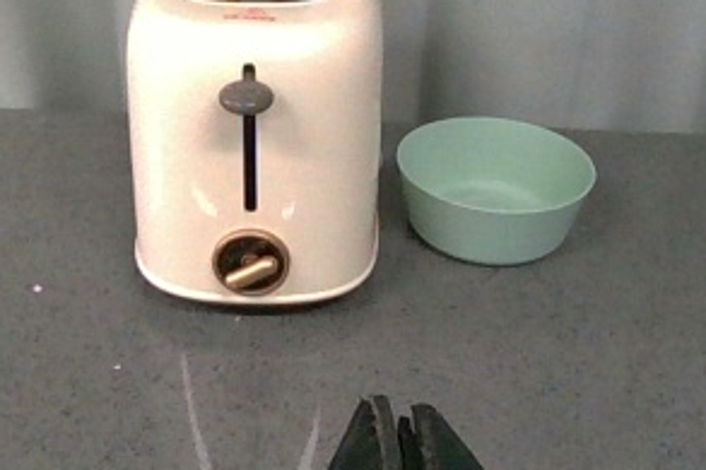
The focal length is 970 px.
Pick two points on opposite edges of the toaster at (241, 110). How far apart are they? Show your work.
Real span ≈ 12.3 cm
Edges: (128, 110), (379, 110)
Apparent span = 379 - 128 = 251 px
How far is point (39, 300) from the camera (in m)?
0.535
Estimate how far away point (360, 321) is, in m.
0.525
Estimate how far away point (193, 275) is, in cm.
50.1
